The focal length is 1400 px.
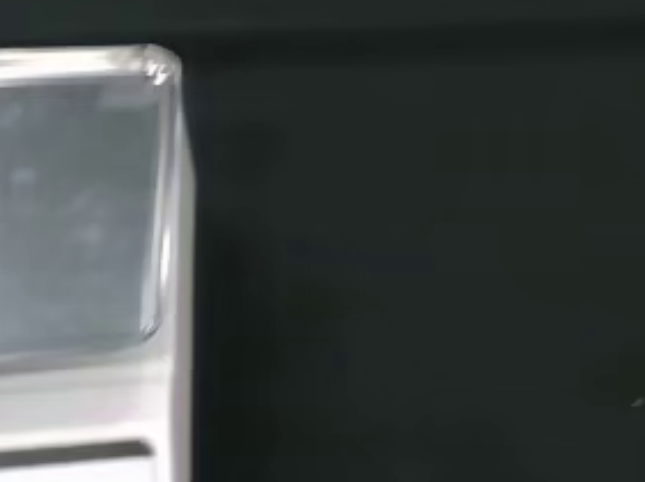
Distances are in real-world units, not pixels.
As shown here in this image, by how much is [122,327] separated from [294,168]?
0.163 meters

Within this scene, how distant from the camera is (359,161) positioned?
2.069ft

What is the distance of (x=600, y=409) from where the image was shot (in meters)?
0.530

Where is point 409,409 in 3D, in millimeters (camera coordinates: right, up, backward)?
(33, -64, -531)

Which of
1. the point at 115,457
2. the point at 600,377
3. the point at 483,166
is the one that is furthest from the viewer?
the point at 483,166

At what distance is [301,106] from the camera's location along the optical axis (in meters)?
0.657

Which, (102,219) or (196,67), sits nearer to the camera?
(102,219)

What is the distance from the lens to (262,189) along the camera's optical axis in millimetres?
617

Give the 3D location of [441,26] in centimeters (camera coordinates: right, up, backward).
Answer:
(6.0, 10.9, -70.2)

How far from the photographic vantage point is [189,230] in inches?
21.88

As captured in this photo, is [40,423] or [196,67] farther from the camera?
[196,67]

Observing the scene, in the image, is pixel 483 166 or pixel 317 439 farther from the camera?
pixel 483 166

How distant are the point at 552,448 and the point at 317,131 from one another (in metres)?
0.200

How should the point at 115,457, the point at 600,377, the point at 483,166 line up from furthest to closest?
the point at 483,166
the point at 600,377
the point at 115,457

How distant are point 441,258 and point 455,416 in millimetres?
83

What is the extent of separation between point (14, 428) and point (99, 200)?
0.318 ft

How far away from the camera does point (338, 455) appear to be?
0.517 meters

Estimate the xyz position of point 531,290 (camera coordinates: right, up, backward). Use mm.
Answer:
(86, -21, -574)

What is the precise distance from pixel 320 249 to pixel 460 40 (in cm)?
16.1

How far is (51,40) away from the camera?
2.273 feet

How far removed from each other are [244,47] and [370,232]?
143 mm

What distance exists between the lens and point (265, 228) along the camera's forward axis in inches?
23.64

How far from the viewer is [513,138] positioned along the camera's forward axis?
0.641 m
